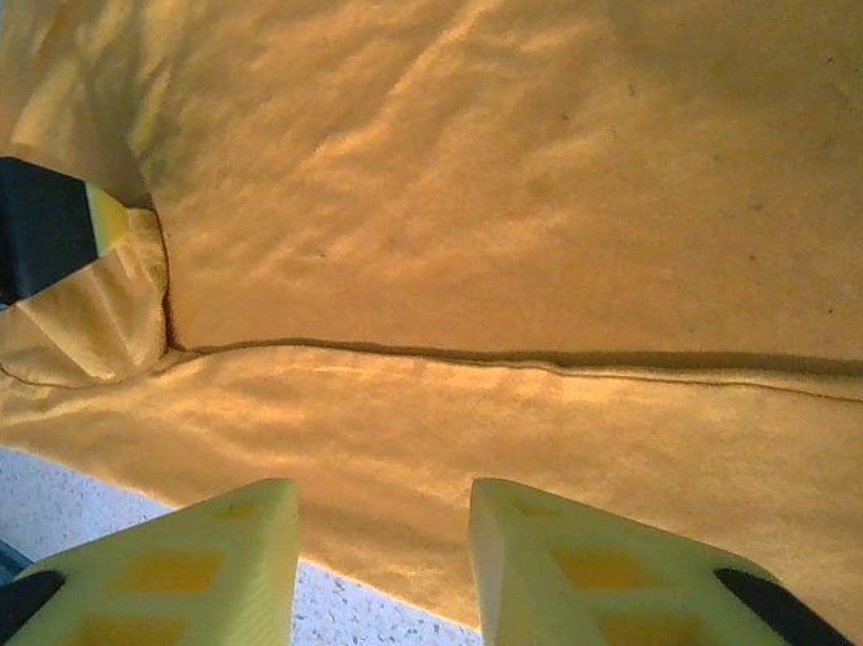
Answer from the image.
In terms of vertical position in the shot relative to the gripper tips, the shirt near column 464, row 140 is further up.
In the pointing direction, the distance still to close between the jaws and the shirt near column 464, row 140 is 16 centimeters.
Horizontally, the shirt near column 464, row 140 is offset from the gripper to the right.
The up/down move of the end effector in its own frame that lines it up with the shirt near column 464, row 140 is 2 centimeters up.
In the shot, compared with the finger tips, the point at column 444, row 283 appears higher.
